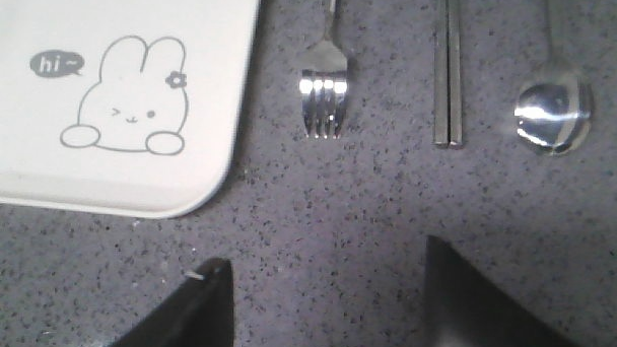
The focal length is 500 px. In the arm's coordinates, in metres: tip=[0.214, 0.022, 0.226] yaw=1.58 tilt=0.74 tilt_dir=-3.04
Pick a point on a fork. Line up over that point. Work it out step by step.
Fork: pixel (323, 82)
Where the gripper would land: (357, 322)
Error right in the image: about -0.013 m
Error up in the image: about 0.120 m
Image right, in the arm's axes = (cos(yaw), sin(yaw)) = (cos(1.58), sin(1.58)) = (-0.009, 1.000)
Image up, in the arm's axes = (-sin(yaw), cos(yaw)) = (-1.000, -0.009)
Move = error right * image right + error up * image up = -0.013 * (-0.009, 1.000) + 0.120 * (-1.000, -0.009) = (-0.120, -0.014) m
New position = tip + move = (0.214, 0.022) + (-0.120, -0.014) = (0.094, 0.008) m
Length of the move = sqrt((-0.120)^2 + (-0.014)^2) = 0.121 m
Already lined up (within 0.02 m)? 0.121 >= 0.02, so no
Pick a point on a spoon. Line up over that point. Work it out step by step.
Spoon: pixel (555, 102)
Where the gripper would land: (357, 322)
Error right in the image: about 0.105 m
Error up in the image: about 0.103 m
Image right, in the arm's axes = (cos(yaw), sin(yaw)) = (cos(1.58), sin(1.58)) = (-0.009, 1.000)
Image up, in the arm's axes = (-sin(yaw), cos(yaw)) = (-1.000, -0.009)
Move = error right * image right + error up * image up = 0.105 * (-0.009, 1.000) + 0.103 * (-1.000, -0.009) = (-0.104, 0.104) m
New position = tip + move = (0.214, 0.022) + (-0.104, 0.104) = (0.110, 0.126) m
Length of the move = sqrt((-0.104)^2 + 0.104^2) = 0.147 m
Already lined up (within 0.02 m)? 0.147 >= 0.02, so no
